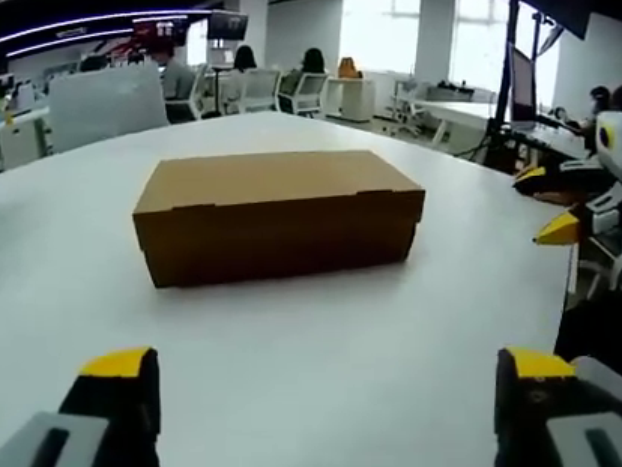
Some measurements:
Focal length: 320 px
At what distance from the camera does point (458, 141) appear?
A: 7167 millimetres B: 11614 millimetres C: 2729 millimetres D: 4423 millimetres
C: 2729 millimetres
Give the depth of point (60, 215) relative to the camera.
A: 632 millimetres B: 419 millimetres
B: 419 millimetres
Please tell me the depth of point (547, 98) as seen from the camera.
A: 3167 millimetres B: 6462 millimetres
A: 3167 millimetres
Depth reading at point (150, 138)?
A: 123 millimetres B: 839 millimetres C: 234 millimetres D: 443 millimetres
B: 839 millimetres
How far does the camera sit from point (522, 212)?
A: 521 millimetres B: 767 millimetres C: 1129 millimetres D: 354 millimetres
A: 521 millimetres
